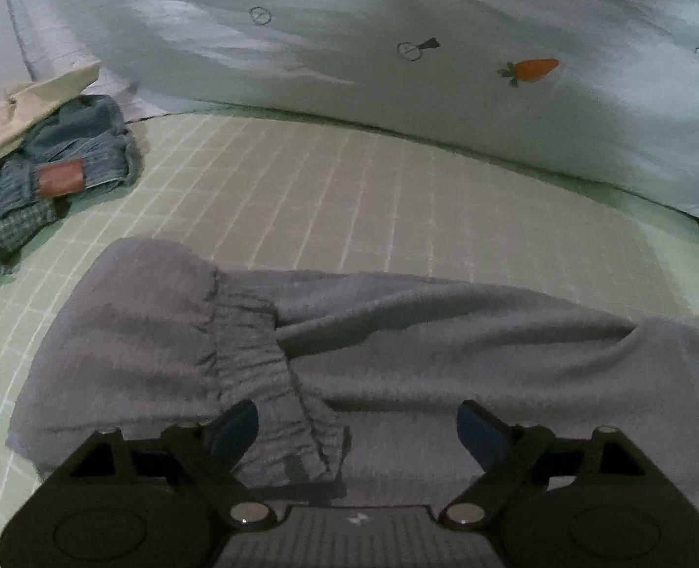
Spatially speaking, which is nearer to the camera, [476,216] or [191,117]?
[476,216]

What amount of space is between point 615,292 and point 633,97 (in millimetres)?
254

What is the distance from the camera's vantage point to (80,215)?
0.352m

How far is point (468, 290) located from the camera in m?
0.269

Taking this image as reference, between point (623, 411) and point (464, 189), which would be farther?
point (464, 189)

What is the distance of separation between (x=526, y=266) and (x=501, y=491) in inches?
12.35

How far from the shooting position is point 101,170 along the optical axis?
34.7 cm

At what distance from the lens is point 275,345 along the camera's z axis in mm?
221

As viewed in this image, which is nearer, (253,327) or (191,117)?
(253,327)

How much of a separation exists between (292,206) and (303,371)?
0.188 metres

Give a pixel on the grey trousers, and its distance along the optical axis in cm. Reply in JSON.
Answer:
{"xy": [407, 355], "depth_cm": 24.4}

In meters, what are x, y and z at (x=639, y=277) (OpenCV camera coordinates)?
(0.355, -0.018, 0.347)

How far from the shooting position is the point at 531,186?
432mm

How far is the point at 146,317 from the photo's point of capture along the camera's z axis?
0.202 metres

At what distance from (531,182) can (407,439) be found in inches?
15.28

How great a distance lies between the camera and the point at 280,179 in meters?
0.393

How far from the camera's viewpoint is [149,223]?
341mm

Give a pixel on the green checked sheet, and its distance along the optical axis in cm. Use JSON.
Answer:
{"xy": [309, 198], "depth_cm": 37.2}

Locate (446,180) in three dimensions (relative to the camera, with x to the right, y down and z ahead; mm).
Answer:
(115, -125, 415)
